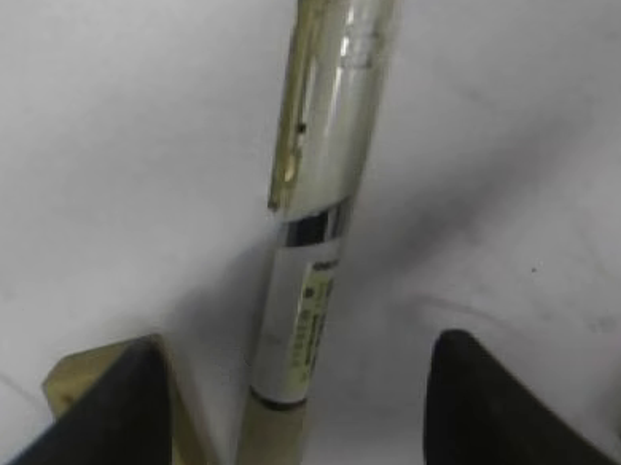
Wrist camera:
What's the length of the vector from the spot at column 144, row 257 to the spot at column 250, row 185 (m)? 0.026 metres
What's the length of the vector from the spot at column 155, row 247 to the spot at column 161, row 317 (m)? 0.015 metres
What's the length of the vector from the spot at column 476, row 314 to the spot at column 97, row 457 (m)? 0.087 metres
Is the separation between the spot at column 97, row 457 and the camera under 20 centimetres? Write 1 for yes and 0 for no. 1
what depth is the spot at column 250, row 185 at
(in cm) 14.5 centimetres
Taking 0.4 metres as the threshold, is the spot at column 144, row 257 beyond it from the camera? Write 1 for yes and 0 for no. 0
